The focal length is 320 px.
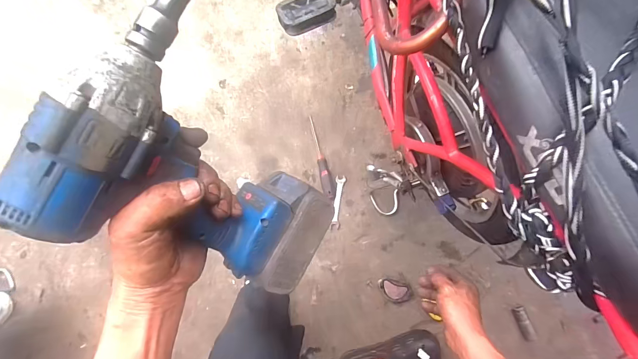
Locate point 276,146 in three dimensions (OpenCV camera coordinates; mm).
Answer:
(-118, -92, 886)

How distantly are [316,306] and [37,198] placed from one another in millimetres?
760

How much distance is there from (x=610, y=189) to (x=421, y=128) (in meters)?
0.31

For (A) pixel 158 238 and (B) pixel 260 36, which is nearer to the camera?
(A) pixel 158 238

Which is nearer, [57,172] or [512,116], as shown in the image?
[57,172]

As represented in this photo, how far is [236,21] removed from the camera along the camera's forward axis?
0.91 metres

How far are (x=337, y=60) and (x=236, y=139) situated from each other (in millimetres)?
358

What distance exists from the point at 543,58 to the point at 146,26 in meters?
0.28

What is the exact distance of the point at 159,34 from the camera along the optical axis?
0.657 feet

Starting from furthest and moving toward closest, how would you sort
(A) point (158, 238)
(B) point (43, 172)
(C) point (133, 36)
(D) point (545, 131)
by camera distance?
(D) point (545, 131) > (A) point (158, 238) > (C) point (133, 36) > (B) point (43, 172)

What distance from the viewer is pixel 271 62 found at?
89.2 cm

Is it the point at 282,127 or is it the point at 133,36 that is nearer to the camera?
the point at 133,36

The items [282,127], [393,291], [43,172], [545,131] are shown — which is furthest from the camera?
[282,127]

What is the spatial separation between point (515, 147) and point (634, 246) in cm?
10.2

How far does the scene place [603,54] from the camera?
24.7 centimetres

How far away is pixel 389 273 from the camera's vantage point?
82.5cm

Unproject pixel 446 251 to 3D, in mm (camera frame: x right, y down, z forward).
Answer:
(335, 190, 837)

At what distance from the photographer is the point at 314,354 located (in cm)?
82.3

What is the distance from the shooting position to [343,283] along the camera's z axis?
0.84 m

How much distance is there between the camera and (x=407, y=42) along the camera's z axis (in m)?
0.32

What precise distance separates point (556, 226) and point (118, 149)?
0.33 m

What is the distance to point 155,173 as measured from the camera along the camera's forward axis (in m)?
0.22

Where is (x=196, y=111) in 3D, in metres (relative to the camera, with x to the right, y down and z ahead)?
(-0.344, -0.191, 0.893)
